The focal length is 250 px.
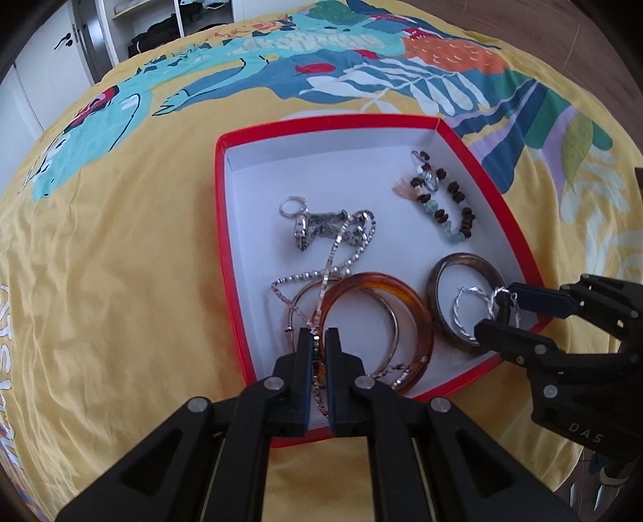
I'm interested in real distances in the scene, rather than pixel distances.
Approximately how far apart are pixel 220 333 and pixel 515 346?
16.6 cm

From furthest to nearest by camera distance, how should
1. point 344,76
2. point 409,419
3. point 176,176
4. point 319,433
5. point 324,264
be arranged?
point 344,76 → point 176,176 → point 324,264 → point 319,433 → point 409,419

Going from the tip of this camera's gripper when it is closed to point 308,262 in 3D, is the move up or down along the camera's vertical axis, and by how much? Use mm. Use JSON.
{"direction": "up", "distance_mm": 40}

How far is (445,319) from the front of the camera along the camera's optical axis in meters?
0.148

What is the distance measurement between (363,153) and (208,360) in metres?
0.203

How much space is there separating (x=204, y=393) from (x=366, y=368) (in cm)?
9.7

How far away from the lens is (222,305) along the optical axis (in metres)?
0.143

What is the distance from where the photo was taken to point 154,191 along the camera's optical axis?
0.606 feet

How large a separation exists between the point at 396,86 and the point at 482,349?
33.8 centimetres

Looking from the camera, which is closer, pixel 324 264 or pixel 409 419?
pixel 409 419

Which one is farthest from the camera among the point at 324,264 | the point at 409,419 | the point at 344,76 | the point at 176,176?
the point at 344,76

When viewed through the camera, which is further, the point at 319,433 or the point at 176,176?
the point at 176,176

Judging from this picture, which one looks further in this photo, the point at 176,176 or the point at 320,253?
the point at 176,176

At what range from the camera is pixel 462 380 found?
0.109 m

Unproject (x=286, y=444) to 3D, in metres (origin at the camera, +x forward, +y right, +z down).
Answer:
(0.090, -0.014, 0.078)

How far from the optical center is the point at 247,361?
0.354 ft

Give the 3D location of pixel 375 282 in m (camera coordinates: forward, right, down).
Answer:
(0.146, 0.035, 0.007)

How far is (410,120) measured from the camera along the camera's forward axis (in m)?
0.183

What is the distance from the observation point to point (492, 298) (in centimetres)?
15.4

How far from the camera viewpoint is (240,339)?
0.109 m

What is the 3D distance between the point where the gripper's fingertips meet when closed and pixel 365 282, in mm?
42

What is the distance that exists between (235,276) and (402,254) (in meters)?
0.111

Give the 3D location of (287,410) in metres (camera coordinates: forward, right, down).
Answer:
(0.070, -0.010, 0.045)

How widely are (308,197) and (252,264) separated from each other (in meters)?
0.065

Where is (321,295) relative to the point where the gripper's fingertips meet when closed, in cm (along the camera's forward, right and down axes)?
(1.2, 0.2, -2.1)

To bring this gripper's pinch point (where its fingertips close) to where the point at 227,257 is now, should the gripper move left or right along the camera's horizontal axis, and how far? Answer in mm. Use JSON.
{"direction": "left", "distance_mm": 49}

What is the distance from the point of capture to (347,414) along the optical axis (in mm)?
67
